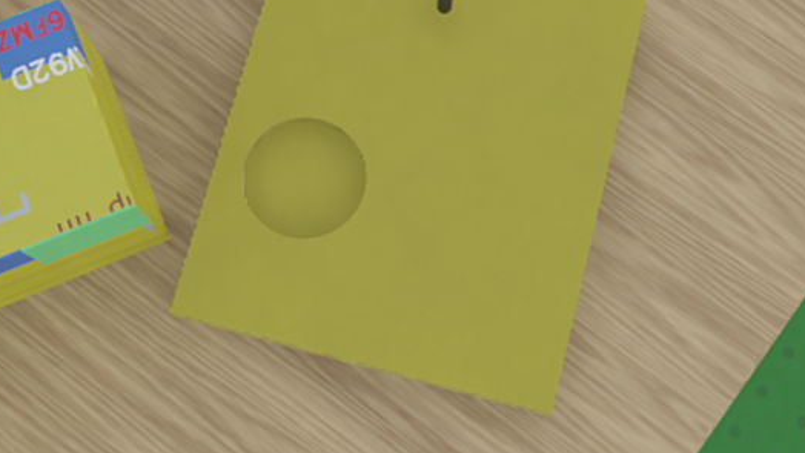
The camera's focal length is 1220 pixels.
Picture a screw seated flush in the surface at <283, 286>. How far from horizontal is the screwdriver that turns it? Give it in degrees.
90 deg.
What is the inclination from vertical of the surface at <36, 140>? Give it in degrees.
90 deg.
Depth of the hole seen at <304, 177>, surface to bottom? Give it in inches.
0.3 in.
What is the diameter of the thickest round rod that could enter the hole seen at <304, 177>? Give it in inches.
1.9 in.
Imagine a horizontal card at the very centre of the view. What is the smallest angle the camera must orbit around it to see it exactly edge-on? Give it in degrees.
80 deg.
